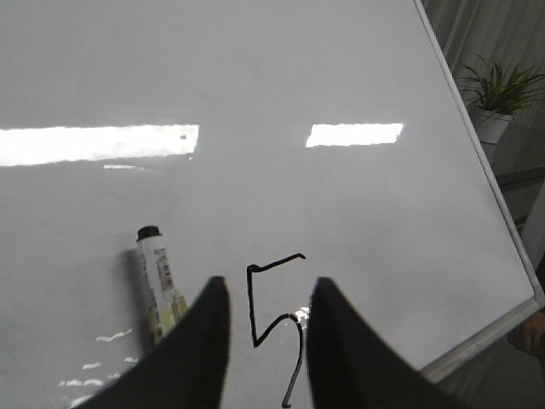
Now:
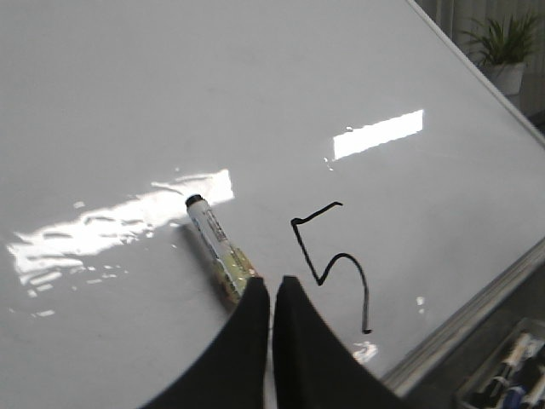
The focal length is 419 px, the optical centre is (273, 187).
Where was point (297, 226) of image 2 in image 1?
[252, 274]
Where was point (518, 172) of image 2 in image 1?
[477, 256]
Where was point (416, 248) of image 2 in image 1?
hidden
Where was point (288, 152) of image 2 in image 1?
[267, 185]
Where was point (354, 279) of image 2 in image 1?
[291, 346]
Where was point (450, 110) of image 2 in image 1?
[438, 174]
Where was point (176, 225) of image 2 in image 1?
[120, 249]
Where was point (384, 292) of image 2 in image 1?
hidden
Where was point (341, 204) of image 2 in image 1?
[304, 258]
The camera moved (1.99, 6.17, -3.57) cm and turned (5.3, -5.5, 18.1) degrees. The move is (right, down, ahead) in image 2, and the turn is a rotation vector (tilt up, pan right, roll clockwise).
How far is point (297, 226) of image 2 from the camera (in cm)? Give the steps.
In image 1: (252, 274)
Lens distortion: small
Corrected for the turn = (252, 274) rotated by (-5.3, 5.5, -18.1) degrees = (327, 311)
Parallax in y = 311 - 226 = 85 px
Pixels from centre = 311 - 187 = 124 px
Depth = (focal length * move down - pixels from centre * move ahead) / parallax = (419 * 6.17 - 124 * (-3.57)) / 85 = (2585.23 - (-442.68)) / 85 = 3027.91 / 85 = 35.6 cm
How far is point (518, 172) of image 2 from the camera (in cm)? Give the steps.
In image 1: (477, 256)
Lens distortion: small
Corrected for the turn = (477, 256) rotated by (-5.3, 5.5, -18.1) degrees = (551, 222)
Parallax in y = 222 - 172 = 50 px
Pixels from centre = 222 - 187 = 35 px
Depth = (focal length * move down - pixels from centre * move ahead) / parallax = (419 * 6.17 - 35 * (-3.57)) / 50 = (2585.23 - (-124.95)) / 50 = 2710.18 / 50 = 54.2 cm
